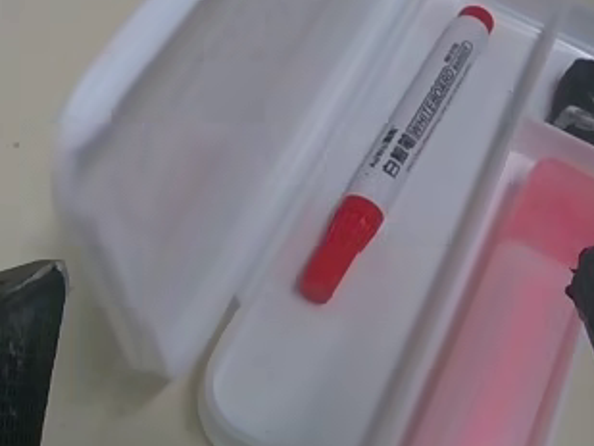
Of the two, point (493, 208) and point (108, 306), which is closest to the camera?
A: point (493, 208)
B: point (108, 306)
B
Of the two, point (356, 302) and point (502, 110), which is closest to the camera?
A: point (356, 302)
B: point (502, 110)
A
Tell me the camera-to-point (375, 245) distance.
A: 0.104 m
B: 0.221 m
B
